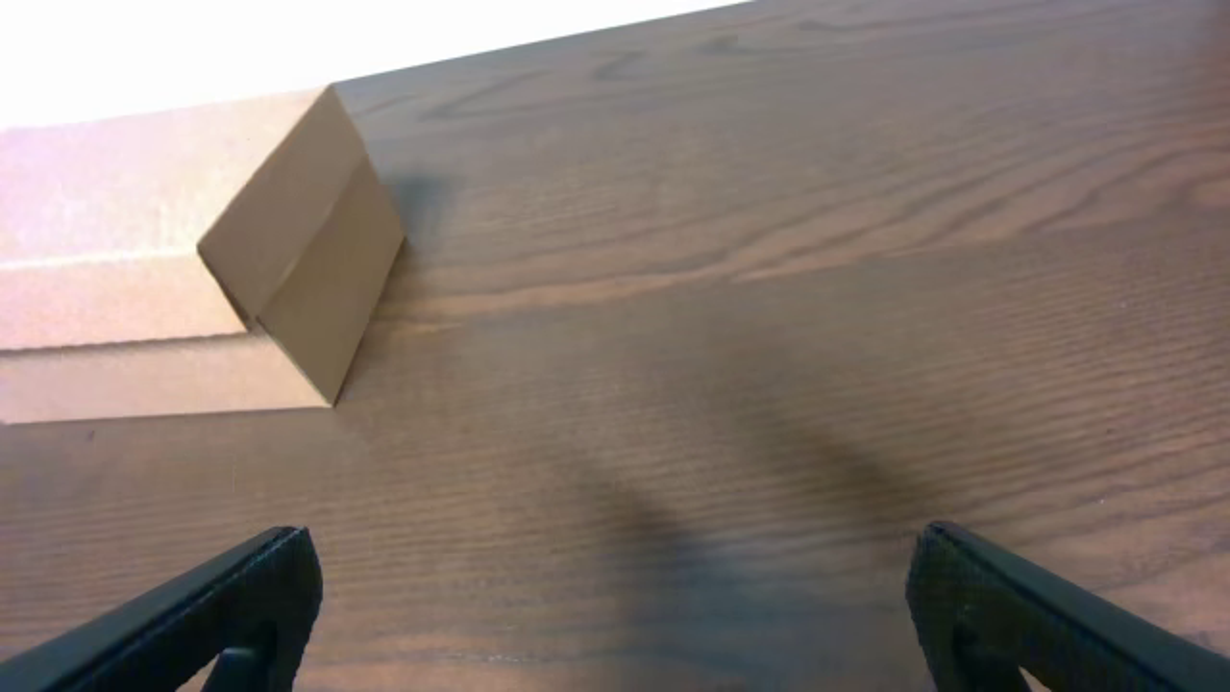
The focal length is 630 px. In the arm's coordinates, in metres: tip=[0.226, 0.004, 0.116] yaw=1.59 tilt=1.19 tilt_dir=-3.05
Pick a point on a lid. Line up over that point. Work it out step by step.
Lid: pixel (164, 204)
Where the gripper would land: below the picture
Error right in the picture ~ -0.187 m
Error up in the picture ~ 0.171 m
Picture right, in the arm's axes = (cos(yaw), sin(yaw)) = (cos(1.59), sin(1.59)) = (-0.019, 1.000)
Picture up, in the arm's axes = (-sin(yaw), cos(yaw)) = (-1.000, -0.019)
Move = error right * picture right + error up * picture up = -0.187 * (-0.019, 1.000) + 0.171 * (-1.000, -0.019) = (-0.167, -0.190) m
Target = tip + move = (0.226, 0.004) + (-0.167, -0.190) = (0.059, -0.186) m
Length of the move = sqrt((-0.167)**2 + (-0.190)**2) = 0.253 m
Lined up to begin with (within 0.02 m)? 0.253 >= 0.02, so no
